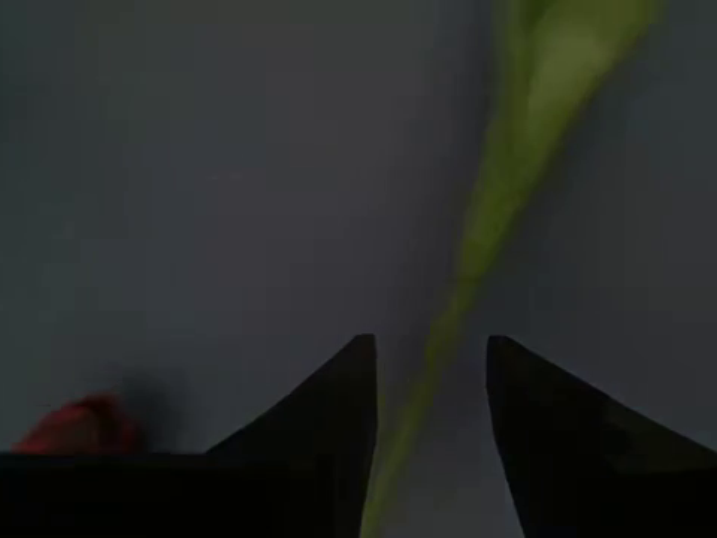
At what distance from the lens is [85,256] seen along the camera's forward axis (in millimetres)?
145

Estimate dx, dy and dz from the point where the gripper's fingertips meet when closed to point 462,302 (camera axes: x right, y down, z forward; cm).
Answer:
(0.7, -1.1, 0.7)

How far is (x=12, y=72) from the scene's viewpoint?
14.8cm

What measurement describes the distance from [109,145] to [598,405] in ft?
0.453

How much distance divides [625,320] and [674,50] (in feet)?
0.194

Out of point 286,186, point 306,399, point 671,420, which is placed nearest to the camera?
point 306,399

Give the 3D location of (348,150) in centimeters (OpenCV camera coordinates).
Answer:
(-0.2, -2.9, 12.0)

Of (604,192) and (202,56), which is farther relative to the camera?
(202,56)

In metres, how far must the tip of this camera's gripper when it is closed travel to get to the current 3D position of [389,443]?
0.030

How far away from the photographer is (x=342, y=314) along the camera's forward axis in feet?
0.406

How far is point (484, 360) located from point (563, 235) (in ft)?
0.113

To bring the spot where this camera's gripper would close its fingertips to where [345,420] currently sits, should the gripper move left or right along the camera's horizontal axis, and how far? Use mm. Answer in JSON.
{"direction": "left", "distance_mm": 19}

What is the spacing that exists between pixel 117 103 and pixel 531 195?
0.114 metres

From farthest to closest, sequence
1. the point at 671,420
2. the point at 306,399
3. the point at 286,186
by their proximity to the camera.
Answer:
the point at 286,186
the point at 671,420
the point at 306,399

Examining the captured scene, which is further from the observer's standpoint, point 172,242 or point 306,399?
point 172,242

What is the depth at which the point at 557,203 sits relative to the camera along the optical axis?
0.352 ft

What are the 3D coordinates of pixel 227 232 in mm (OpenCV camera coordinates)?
(-34, -10, 131)

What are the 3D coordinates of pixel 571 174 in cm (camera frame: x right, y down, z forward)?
(4.8, -2.1, 10.6)

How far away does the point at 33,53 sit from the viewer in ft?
0.476

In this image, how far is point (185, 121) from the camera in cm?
13.3

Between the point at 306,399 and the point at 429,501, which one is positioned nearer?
the point at 306,399

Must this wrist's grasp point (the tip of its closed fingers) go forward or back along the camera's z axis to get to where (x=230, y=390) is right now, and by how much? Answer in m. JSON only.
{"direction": "forward", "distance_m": 0.026}

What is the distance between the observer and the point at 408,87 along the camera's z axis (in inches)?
4.54

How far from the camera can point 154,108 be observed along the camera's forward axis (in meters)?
0.135

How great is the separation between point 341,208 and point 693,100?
0.268 feet

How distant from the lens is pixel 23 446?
0.121m

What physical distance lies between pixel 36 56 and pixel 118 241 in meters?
0.059
